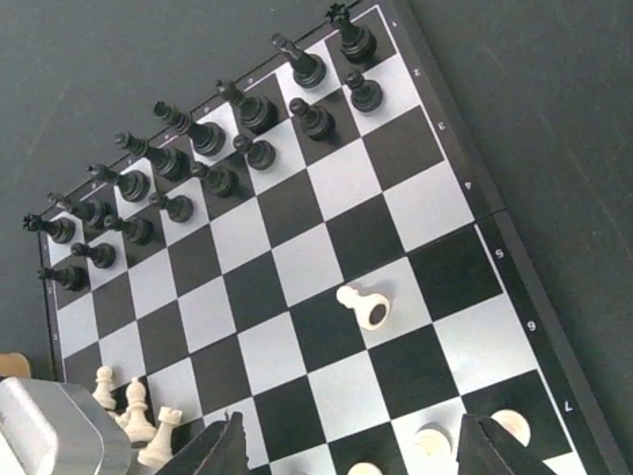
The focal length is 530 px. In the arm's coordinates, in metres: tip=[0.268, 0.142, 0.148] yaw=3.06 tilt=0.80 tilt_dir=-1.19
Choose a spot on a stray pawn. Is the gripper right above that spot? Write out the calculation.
Stray pawn: pixel (365, 305)
Going straight down, the gripper lands at: (492, 418)
Gap right in the image ~ -0.045 m
Gap up in the image ~ 0.046 m
Image right, in the arm's axes = (cos(yaw), sin(yaw)) = (cos(3.06), sin(3.06)) = (-0.997, 0.082)
Image up, in the arm's axes = (-sin(yaw), cos(yaw)) = (-0.082, -0.997)
Move = gap right * image right + gap up * image up = -0.045 * (-0.997, 0.082) + 0.046 * (-0.082, -0.997) = (0.041, -0.050) m
New position = tip + move = (0.268, 0.142) + (0.041, -0.050) = (0.309, 0.092) m
Length of the move = sqrt(0.041**2 + (-0.050)**2) = 0.065 m
Lined up (within 0.02 m)? 0.065 >= 0.02, so no
